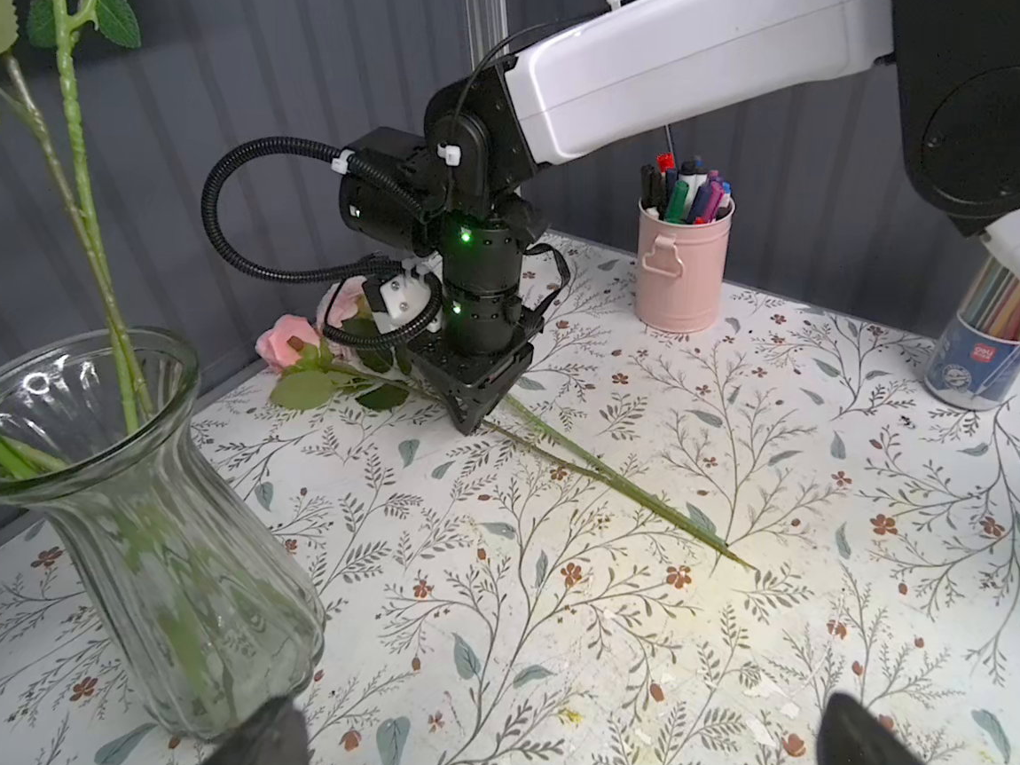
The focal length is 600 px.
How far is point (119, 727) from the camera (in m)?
0.36
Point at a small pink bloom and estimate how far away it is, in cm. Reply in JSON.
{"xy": [292, 335], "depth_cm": 57.3}
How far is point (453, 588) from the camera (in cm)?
41.8
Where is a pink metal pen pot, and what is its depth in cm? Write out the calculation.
Pixel: (682, 250)
Opposite edges: (678, 333), (686, 225)
Size in pixels = √((686 − 678)² + (333 − 225)²) = 108 px
Actual size ≈ 10.8 cm
Depth = focal length × actual size / size in pixels = 600 × 10.8 / 108 = 60.0 cm
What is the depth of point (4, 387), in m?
0.26
